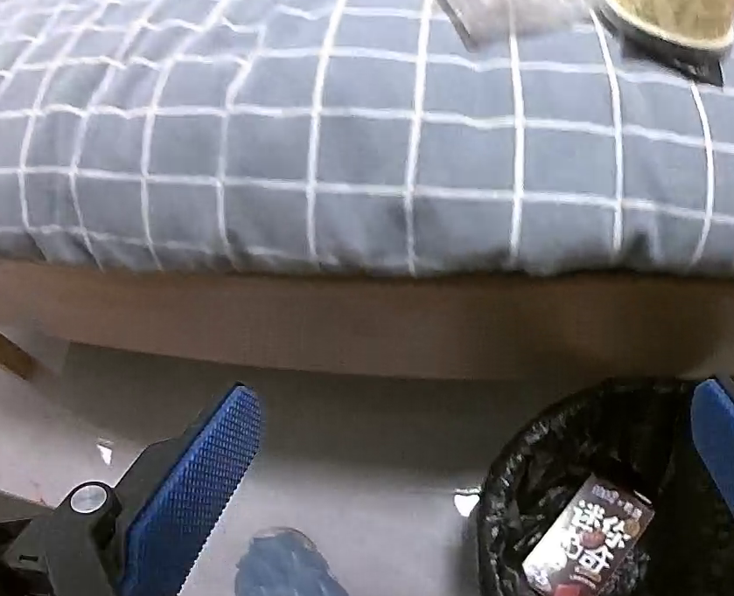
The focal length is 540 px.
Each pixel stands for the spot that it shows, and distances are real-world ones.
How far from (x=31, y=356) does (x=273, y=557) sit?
57.7cm

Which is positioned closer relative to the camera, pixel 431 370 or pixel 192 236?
pixel 192 236

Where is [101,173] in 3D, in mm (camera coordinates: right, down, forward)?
(-152, -64, 271)

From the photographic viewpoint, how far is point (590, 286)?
29.7cm

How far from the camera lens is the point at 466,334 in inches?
14.46

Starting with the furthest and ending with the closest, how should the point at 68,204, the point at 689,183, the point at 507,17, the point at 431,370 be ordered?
the point at 431,370 > the point at 68,204 > the point at 507,17 > the point at 689,183

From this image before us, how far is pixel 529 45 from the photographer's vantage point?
249 millimetres

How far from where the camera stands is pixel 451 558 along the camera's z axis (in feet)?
1.984

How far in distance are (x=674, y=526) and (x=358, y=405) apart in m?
0.423

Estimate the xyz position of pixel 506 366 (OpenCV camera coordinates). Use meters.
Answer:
(0.109, 0.055, 0.413)

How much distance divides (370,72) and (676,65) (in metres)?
0.164

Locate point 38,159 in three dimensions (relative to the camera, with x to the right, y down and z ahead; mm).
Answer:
(-203, -75, 274)

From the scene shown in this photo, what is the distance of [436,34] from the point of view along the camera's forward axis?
259 millimetres

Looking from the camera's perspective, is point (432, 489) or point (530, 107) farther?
point (432, 489)

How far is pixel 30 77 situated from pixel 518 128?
31.0 centimetres

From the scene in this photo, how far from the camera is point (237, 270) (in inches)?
11.59

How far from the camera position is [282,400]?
72.9 centimetres

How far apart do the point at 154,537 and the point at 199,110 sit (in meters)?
0.236

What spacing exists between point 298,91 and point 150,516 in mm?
223

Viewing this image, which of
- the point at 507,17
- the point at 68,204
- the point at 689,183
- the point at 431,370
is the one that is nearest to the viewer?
the point at 689,183

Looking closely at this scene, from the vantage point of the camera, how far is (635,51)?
0.239m

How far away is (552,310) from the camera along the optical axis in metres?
0.325

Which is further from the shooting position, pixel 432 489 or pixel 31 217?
pixel 432 489
